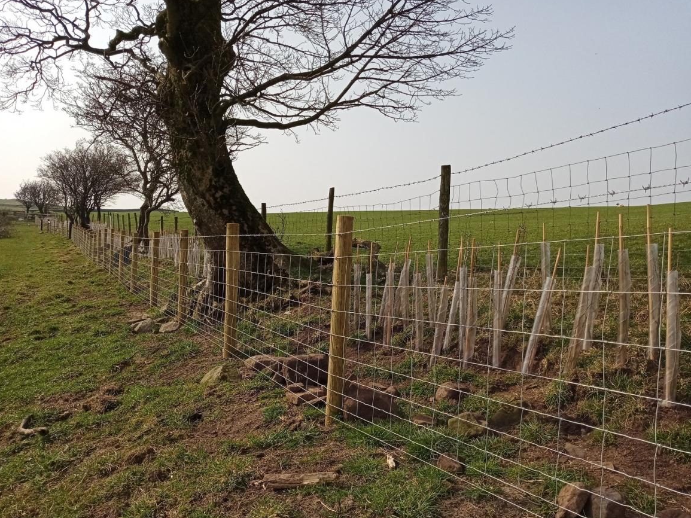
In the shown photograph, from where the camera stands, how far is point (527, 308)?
537cm

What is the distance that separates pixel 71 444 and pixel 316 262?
5892 mm

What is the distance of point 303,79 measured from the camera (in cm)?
844

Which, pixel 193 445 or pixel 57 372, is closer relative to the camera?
pixel 193 445

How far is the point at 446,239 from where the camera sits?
6.61 m

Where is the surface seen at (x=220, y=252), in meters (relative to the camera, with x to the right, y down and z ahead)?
(-2.15, -0.11, 8.11)

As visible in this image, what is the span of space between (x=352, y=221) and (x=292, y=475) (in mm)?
1898

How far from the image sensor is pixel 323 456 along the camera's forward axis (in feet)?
10.9

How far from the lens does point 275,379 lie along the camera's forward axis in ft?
15.9

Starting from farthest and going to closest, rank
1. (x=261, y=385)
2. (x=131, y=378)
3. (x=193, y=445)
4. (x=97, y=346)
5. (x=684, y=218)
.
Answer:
1. (x=684, y=218)
2. (x=97, y=346)
3. (x=131, y=378)
4. (x=261, y=385)
5. (x=193, y=445)

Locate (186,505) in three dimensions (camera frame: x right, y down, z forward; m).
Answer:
(-1.00, 1.55, 2.96)

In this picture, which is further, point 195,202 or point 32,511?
point 195,202

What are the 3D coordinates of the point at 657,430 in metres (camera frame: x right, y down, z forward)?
(2.10, 1.15, 3.16)

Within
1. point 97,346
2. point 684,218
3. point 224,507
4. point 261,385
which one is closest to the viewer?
point 224,507

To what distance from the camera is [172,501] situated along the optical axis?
3.03 meters

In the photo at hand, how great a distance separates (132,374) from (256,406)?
94.6 inches

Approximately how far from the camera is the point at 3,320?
952 centimetres

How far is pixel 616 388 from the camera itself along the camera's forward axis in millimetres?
3656

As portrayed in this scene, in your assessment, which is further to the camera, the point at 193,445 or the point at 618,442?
the point at 193,445

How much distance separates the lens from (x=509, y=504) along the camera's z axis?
103 inches

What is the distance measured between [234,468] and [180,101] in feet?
22.7

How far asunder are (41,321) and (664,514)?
399 inches

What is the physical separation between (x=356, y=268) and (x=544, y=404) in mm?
2699
